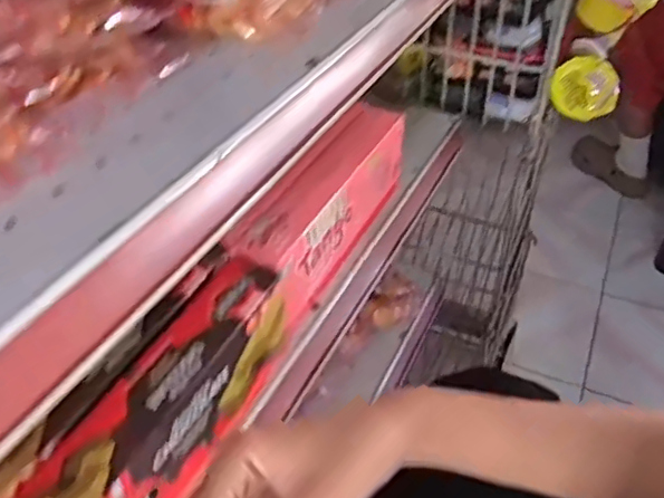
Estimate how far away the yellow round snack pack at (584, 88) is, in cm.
69.1
